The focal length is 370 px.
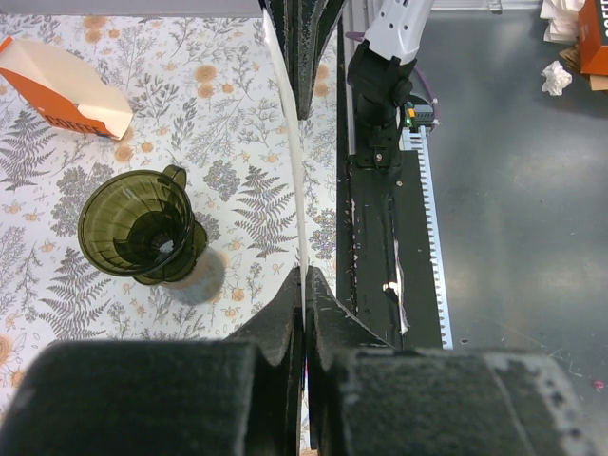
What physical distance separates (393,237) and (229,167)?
0.281 m

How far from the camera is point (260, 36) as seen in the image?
700mm

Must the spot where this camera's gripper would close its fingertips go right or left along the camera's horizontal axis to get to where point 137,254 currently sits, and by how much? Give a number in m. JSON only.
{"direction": "left", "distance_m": 0.177}

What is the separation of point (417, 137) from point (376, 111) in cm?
9.3

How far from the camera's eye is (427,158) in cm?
60.0

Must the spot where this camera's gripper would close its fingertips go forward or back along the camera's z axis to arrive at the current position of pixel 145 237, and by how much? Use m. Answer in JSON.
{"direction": "forward", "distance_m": 0.257}

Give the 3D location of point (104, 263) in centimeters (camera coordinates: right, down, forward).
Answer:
(-18.7, 3.1, 33.5)

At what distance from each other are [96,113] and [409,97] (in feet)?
1.761

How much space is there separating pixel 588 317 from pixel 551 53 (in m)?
0.476

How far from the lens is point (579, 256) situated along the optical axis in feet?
1.771

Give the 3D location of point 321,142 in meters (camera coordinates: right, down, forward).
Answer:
(0.020, -0.144, 0.615)

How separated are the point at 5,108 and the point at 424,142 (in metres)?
0.723

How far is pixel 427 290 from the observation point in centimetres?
52.4

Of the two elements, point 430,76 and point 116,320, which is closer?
point 116,320

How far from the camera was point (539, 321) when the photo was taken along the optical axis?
50.8 centimetres

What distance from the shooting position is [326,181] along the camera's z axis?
1.935 ft

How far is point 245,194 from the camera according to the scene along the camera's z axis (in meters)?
0.583

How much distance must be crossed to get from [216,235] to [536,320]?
470 mm

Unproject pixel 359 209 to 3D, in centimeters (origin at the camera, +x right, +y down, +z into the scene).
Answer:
(7.6, -3.0, 57.0)

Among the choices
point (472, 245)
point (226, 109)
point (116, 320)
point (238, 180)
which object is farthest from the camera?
point (226, 109)

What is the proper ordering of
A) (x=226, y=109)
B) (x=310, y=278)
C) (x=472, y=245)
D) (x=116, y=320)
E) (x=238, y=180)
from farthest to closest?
(x=226, y=109)
(x=238, y=180)
(x=472, y=245)
(x=116, y=320)
(x=310, y=278)

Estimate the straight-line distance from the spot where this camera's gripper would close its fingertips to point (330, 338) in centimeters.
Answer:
7.0

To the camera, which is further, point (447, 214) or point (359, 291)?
point (447, 214)

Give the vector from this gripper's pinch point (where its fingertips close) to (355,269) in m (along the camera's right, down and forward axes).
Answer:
(0.068, 0.038, 0.388)

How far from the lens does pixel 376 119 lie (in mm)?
586

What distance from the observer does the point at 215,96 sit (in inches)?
25.61

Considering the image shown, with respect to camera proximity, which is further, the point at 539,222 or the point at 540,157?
the point at 540,157
